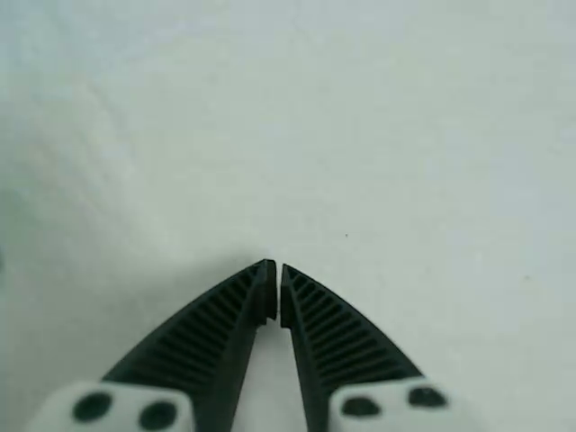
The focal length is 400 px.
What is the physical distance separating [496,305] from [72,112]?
152 millimetres

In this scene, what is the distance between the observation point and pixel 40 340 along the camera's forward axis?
128 millimetres

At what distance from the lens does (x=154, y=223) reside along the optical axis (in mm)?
131

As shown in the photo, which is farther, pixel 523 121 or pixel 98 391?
pixel 523 121

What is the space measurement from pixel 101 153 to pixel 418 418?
0.383 feet

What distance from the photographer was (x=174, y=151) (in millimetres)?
131

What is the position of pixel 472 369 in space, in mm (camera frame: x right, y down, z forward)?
(58, 51, 136)

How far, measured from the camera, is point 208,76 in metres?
0.130

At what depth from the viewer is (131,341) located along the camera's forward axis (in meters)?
0.131

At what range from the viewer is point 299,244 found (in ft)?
0.435

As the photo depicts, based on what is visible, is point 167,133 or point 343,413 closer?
point 343,413

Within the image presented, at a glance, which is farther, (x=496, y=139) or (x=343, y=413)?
(x=496, y=139)

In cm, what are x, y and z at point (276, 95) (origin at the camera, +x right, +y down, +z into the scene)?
(-0.6, -3.9, 13.0)

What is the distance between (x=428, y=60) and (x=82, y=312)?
13.8 cm

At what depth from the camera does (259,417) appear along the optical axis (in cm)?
13.0

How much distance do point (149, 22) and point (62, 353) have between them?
0.355 feet

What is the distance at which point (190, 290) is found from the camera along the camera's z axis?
0.131 metres

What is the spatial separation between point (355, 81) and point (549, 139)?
2.67 inches

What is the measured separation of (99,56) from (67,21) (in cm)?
1.4

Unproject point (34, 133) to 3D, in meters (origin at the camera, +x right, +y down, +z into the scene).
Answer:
(-0.083, -0.026, 0.129)

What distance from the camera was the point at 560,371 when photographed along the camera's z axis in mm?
139
